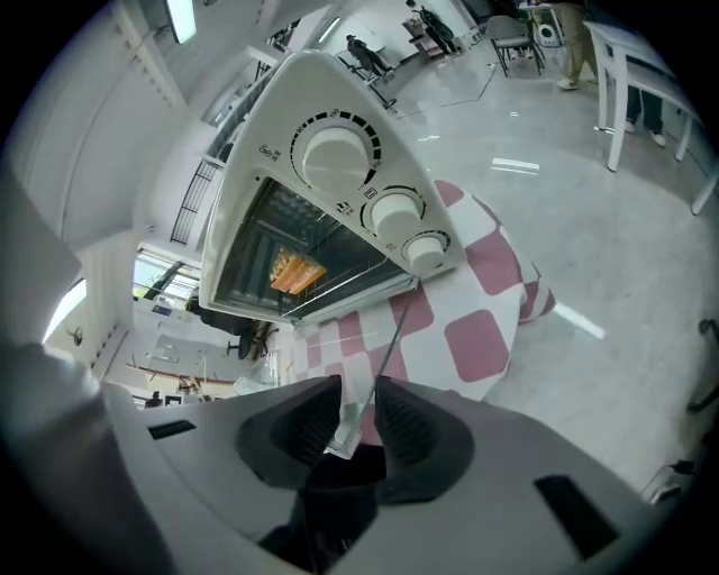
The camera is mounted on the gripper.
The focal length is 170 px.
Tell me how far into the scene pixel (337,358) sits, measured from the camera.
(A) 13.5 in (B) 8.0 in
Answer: (A) 13.5 in
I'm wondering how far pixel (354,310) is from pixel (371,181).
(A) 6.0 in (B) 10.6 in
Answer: (B) 10.6 in
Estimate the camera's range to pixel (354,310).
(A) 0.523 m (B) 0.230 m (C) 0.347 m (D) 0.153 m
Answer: (C) 0.347 m
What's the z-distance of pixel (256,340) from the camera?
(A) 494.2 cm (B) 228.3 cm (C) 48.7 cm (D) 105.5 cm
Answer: (B) 228.3 cm
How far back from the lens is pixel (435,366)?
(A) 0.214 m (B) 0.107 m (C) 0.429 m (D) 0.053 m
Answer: (A) 0.214 m
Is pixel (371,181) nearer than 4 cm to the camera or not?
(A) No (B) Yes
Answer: (A) No
